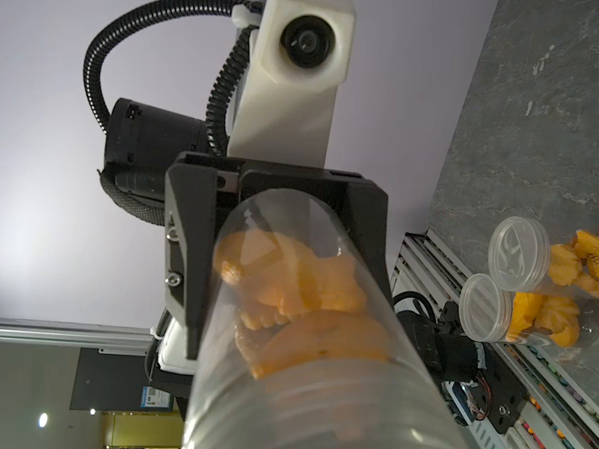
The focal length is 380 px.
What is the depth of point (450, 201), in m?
0.67
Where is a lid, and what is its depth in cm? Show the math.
Location: (520, 238)
Edge pixels: (519, 216), (519, 291)
Size in the image = 291 − 216 = 75 px
Physical size ≈ 6.3 cm
Distance from the camera = focal length × physical size ÷ size in the image = 380 × 6.3 ÷ 75 = 31.9 cm
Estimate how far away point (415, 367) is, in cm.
8.6
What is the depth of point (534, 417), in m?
0.46
